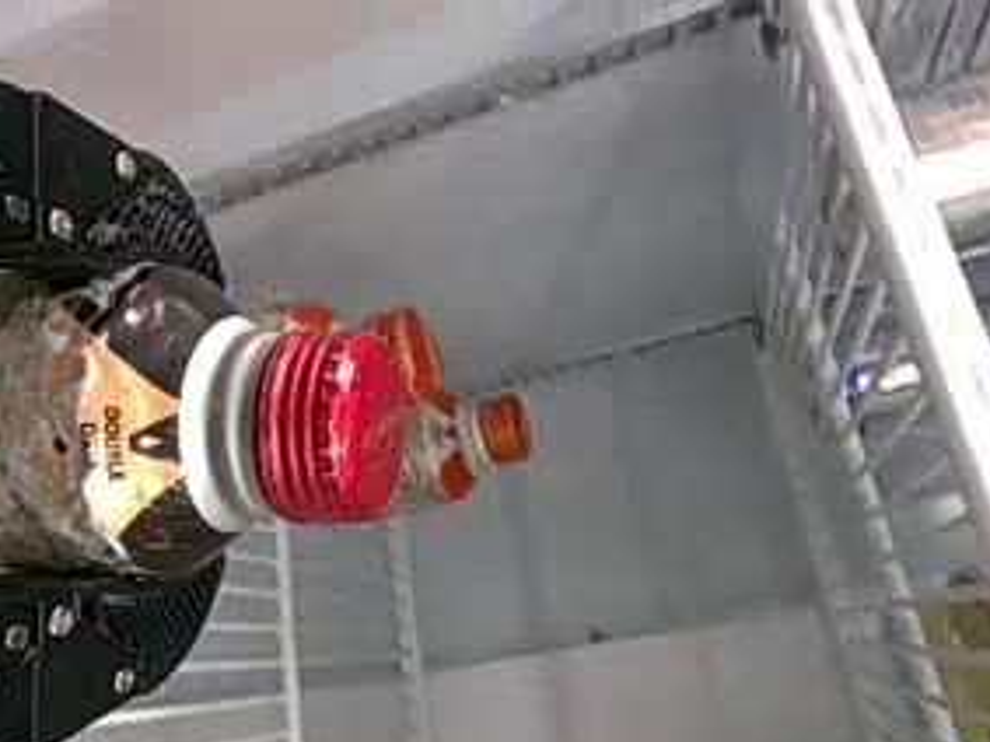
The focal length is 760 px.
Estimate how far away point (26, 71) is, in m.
0.248
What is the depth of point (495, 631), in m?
0.535
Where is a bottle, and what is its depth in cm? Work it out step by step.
Position in the image: (78, 428)
Opposite edges: (122, 271), (122, 572)
Size in the image = 572 − 271 = 301 px
Real size ≈ 5.4 cm
Distance from the camera = focal length × real size ÷ size in the image = 760 × 5.4 ÷ 301 = 13.6 cm
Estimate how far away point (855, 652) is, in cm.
43.9
